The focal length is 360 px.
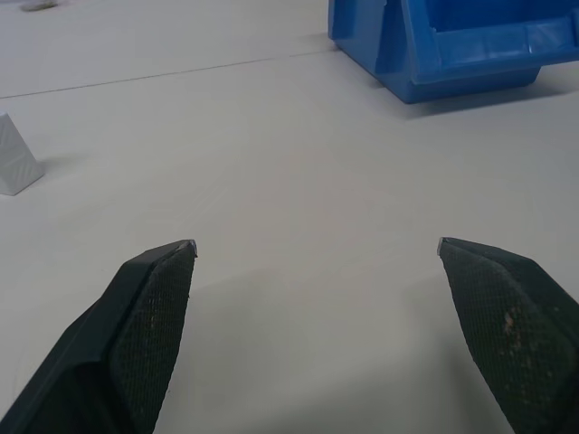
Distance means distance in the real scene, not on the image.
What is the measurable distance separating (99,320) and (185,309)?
0.028 m

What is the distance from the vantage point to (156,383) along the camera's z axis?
0.236 ft

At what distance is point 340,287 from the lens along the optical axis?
0.383ft

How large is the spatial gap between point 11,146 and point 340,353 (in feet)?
0.543

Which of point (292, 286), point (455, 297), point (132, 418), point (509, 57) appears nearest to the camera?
point (132, 418)

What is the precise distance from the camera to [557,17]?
8.03 inches

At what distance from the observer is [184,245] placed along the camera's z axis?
93 millimetres

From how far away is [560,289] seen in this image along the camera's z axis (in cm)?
6.6

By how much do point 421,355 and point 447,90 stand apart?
0.177 meters

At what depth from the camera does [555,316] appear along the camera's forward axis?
0.197 ft

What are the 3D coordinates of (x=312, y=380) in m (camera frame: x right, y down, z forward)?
(0.006, 0.043, 0.095)

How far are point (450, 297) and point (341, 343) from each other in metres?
0.037

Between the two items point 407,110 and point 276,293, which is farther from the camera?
point 407,110

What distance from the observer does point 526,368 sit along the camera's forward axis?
0.064 metres

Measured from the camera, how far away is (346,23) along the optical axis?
0.272 metres

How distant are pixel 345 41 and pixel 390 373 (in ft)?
0.854

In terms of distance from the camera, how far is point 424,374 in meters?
0.094

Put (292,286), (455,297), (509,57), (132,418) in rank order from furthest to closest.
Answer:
(509,57) → (292,286) → (455,297) → (132,418)

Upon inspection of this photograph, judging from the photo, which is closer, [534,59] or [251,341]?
[251,341]

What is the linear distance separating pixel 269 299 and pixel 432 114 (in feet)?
0.505

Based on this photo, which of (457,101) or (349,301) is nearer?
(349,301)

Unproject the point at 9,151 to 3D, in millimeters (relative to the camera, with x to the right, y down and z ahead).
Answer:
(-125, -30, 157)

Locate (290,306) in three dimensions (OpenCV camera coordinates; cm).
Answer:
(0.0, 2.8, 11.1)
